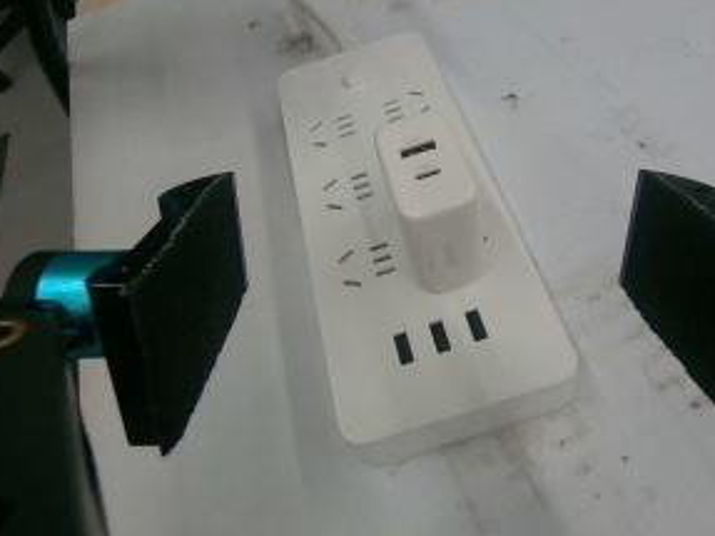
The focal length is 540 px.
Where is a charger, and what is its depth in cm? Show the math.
Location: (429, 203)
Edges: (399, 213), (478, 189)
Size in the image = √((478 - 399)² + (213 - 189)²) = 83 px
Physical size ≈ 2.7 cm
Depth = focal length × physical size / size in the image = 540 × 2.7 / 83 = 17.6 cm
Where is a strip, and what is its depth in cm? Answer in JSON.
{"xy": [487, 362], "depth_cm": 18.9}
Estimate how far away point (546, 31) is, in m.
0.33
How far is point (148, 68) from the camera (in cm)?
39.6
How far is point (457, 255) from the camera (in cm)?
19.4
